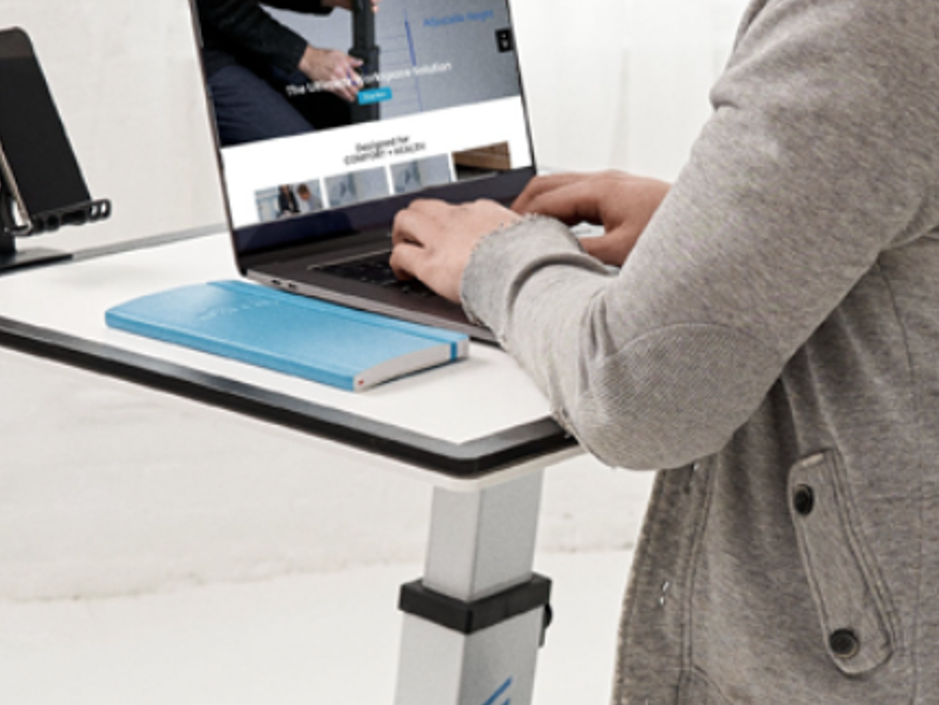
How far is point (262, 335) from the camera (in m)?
1.815
